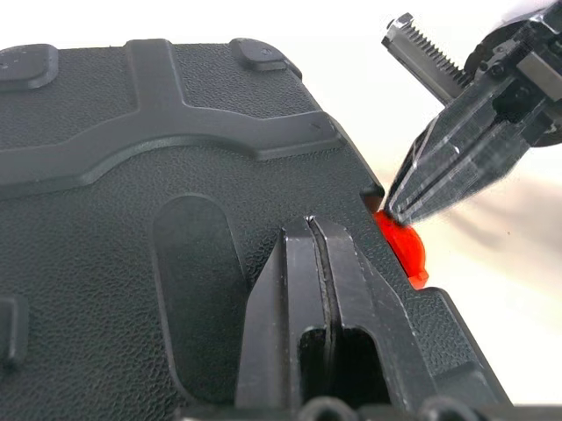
How far does the camera sit from the point at (x=109, y=74), in mm? ~134 millimeters
Which is at less depth: the point at (x=355, y=274) or the point at (x=244, y=173)? the point at (x=355, y=274)
Is the point at (x=417, y=184) less than 60 millimeters from the camera? no
For this image, determine the depth of the point at (x=338, y=203). [mm] ~116 millimeters
In terms of distance from the camera, does the point at (x=326, y=116) exceed the point at (x=42, y=192)? yes
how far is the point at (x=109, y=74) from the point at (x=338, y=203) in real life
[mm] ~102 millimeters
Tell me how far it is between the point at (x=326, y=116) and the point at (x=417, y=184). [mm] ~43 millimeters
